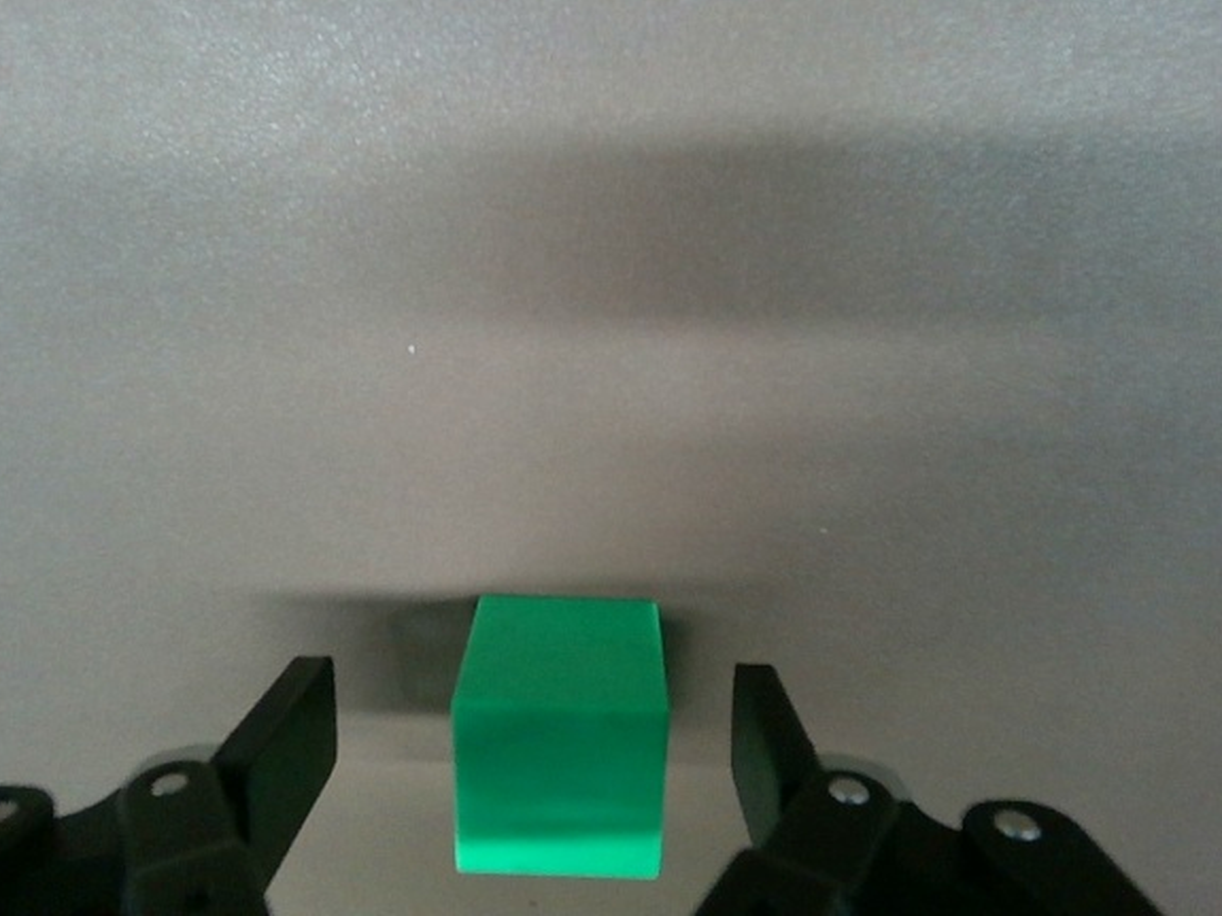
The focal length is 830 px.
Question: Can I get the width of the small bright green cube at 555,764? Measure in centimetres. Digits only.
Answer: 3.4

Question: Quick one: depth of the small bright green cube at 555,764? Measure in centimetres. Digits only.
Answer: 12.8

